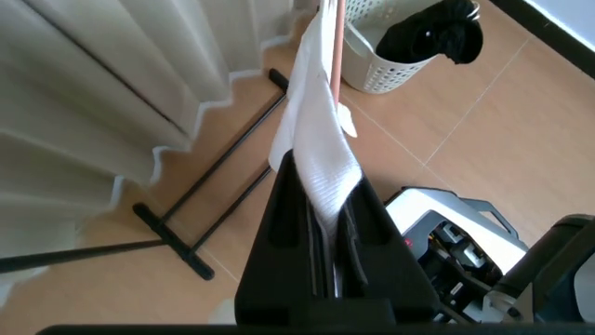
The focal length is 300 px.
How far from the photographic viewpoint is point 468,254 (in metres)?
0.961

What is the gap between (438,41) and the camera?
986 mm

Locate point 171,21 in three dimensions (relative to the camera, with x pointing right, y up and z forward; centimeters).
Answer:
(-30.1, 35.1, 72.6)

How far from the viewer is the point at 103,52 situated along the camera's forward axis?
617 mm

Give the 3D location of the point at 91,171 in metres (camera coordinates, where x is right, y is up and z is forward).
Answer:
(-0.622, -0.015, 0.912)

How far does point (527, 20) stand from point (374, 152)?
0.943m

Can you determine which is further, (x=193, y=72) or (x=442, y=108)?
(x=442, y=108)

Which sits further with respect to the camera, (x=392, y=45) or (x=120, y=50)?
(x=392, y=45)

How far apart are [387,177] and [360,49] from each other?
0.515m

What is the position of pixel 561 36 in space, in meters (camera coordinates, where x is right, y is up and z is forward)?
(1.153, 0.565, 1.305)

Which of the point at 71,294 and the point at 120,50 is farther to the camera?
the point at 71,294

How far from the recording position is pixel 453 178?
1.235 meters

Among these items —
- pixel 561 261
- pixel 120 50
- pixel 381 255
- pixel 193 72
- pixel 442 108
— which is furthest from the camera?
pixel 442 108

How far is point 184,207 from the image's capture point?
1.197 metres

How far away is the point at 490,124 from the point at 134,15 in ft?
4.421

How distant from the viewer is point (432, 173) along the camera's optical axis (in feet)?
4.063

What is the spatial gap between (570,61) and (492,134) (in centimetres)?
51.8

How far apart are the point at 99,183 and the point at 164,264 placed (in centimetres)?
40.2

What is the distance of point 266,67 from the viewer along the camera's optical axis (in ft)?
4.324

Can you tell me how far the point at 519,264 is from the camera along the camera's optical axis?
0.420m

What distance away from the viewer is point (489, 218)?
103.6cm

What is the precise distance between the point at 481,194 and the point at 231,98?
110.9cm

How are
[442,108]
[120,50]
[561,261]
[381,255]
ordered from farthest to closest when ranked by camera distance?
[442,108]
[120,50]
[561,261]
[381,255]
